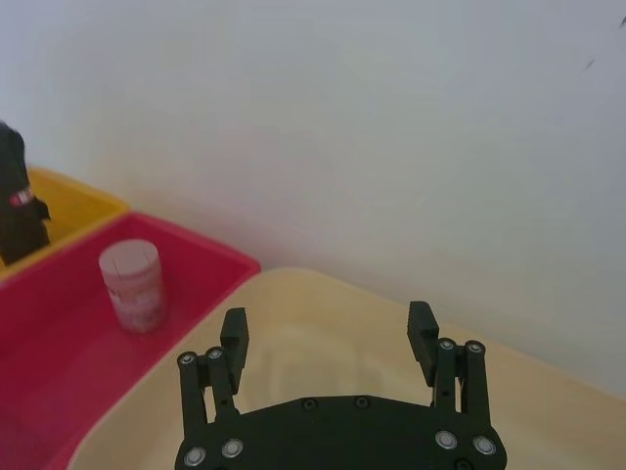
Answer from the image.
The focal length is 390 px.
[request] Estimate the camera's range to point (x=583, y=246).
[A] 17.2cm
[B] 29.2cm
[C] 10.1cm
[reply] [B] 29.2cm
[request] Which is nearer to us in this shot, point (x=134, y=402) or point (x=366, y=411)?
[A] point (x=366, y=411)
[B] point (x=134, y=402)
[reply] [A] point (x=366, y=411)
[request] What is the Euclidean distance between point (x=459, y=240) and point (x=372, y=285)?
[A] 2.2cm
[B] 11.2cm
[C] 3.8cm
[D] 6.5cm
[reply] [B] 11.2cm
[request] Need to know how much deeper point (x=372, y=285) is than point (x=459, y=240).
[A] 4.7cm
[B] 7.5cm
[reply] [B] 7.5cm
